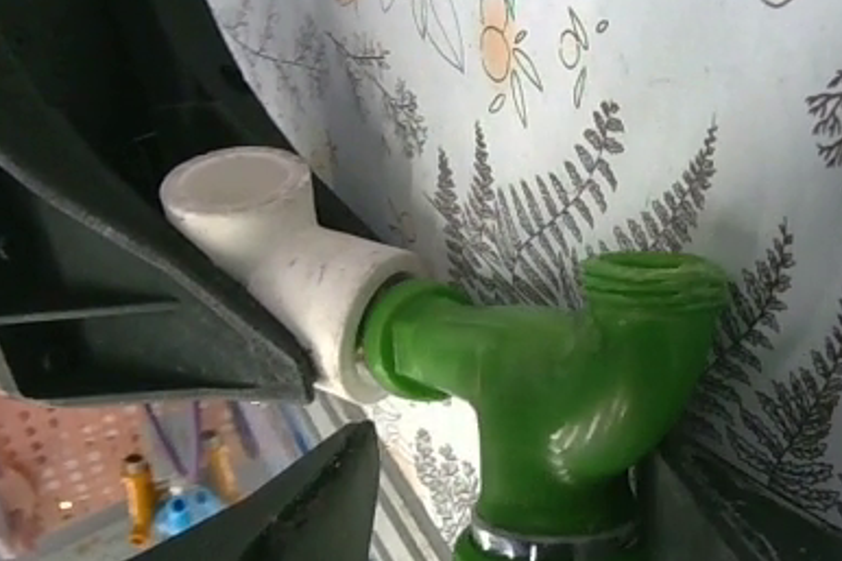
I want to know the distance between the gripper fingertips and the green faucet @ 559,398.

2.4 centimetres

